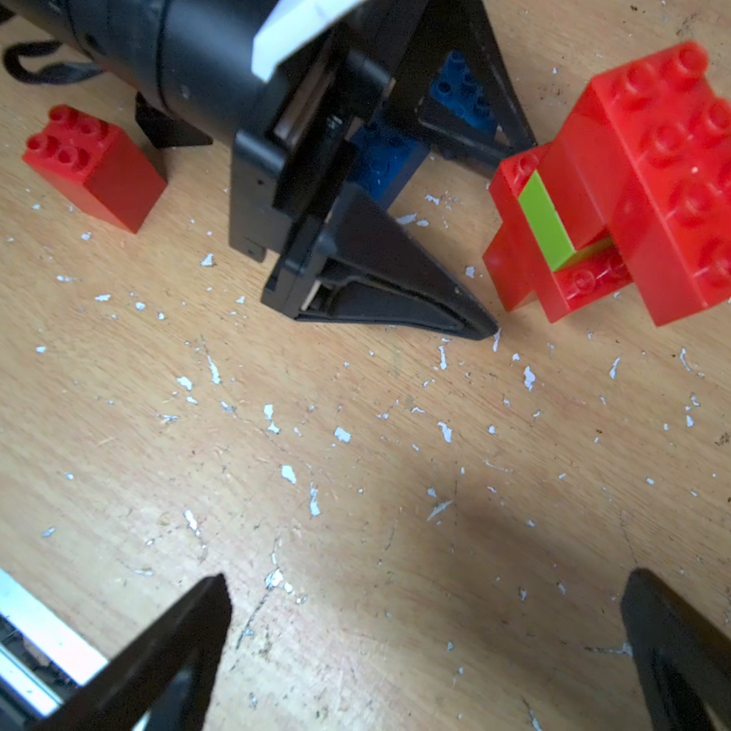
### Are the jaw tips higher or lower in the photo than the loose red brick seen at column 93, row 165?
lower

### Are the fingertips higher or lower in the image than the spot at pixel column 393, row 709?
higher

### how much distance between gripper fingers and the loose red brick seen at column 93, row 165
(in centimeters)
21.6 cm

